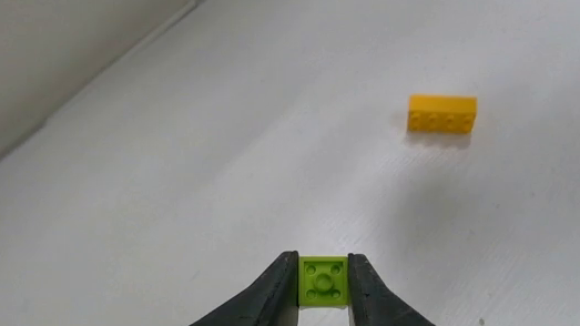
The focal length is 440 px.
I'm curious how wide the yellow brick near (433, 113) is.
About 0.034 meters across.
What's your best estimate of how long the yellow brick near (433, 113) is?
I'd guess 0.061 meters.
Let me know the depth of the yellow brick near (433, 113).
Roughly 0.411 meters.
